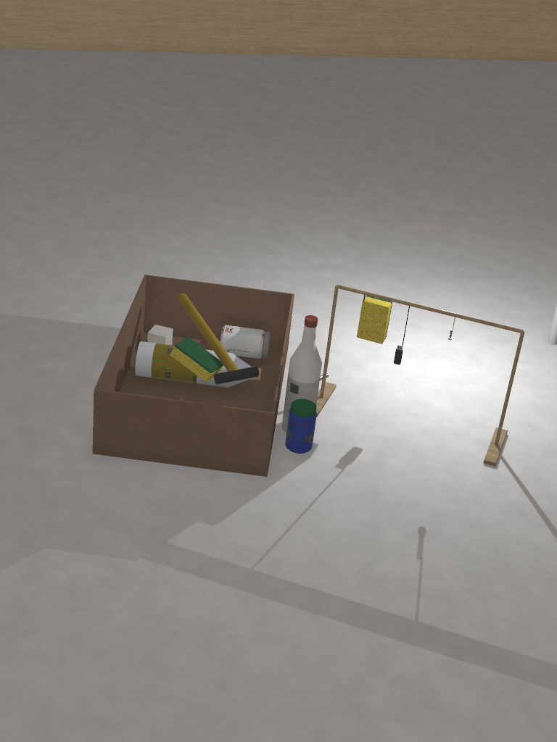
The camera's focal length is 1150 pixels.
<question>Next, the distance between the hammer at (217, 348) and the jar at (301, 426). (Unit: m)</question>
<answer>0.34 metres.</answer>
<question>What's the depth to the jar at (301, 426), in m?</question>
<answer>2.64 metres.</answer>
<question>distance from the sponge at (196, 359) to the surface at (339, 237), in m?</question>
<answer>1.18 metres.</answer>
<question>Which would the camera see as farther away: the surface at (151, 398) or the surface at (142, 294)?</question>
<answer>The surface at (142, 294).</answer>
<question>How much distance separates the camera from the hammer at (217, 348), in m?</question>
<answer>2.83 metres.</answer>
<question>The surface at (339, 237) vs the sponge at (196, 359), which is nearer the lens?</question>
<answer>The sponge at (196, 359).</answer>
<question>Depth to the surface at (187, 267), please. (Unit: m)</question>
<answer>3.49 metres.</answer>
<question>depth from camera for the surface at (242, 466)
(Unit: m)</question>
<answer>2.58 metres.</answer>
